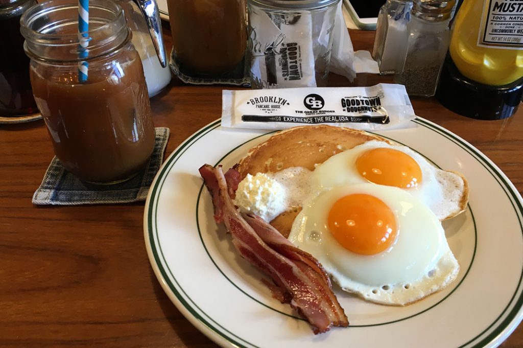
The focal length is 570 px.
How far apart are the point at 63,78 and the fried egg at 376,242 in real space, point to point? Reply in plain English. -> Taking depth into account, the point at 63,78 and the fried egg at 376,242 are 8.3 inches apart.
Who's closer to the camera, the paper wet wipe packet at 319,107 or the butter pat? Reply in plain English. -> In the comparison between the paper wet wipe packet at 319,107 and the butter pat, the closer to the camera is the butter pat.
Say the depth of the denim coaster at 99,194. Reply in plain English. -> Measured from the camera, the denim coaster at 99,194 is 15.4 inches away.
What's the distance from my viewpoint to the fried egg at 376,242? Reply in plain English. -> By my estimate, the fried egg at 376,242 is 13.2 inches from the camera.
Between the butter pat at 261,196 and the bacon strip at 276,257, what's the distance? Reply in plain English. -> The segment joining the butter pat at 261,196 and the bacon strip at 276,257 has a length of 1.6 inches.
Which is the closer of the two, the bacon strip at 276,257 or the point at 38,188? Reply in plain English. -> Between the bacon strip at 276,257 and the point at 38,188, the one closer to the camera is the bacon strip at 276,257.
